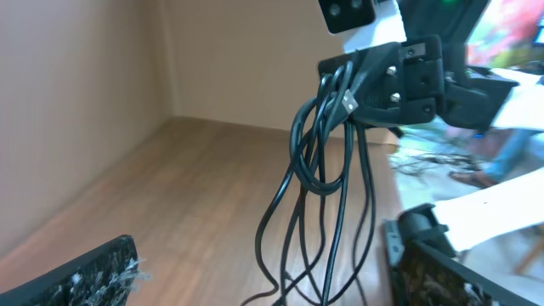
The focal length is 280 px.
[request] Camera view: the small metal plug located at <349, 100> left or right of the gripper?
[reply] Right, that's it.
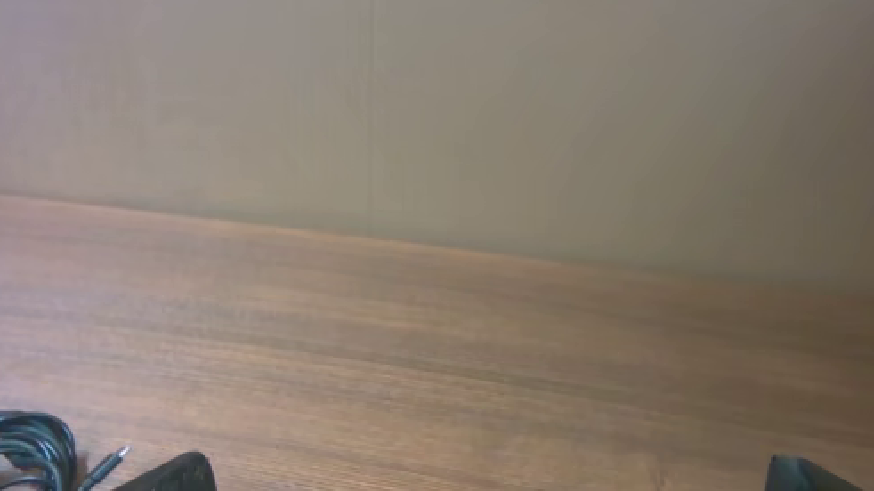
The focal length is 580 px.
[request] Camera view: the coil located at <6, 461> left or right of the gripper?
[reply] Left, that's it.
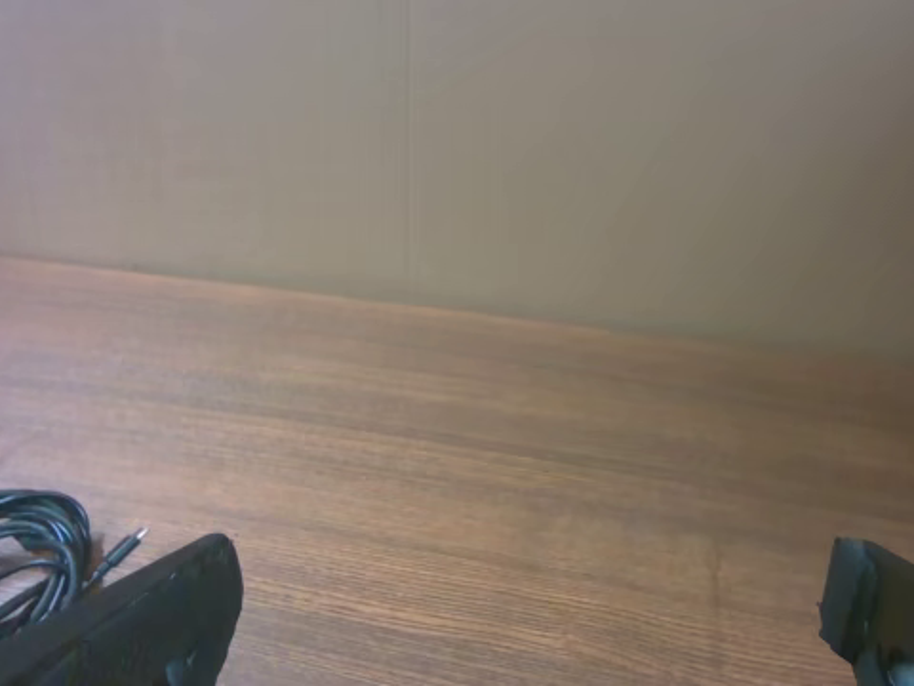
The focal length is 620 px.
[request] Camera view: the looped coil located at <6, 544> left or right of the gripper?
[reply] Left, that's it.
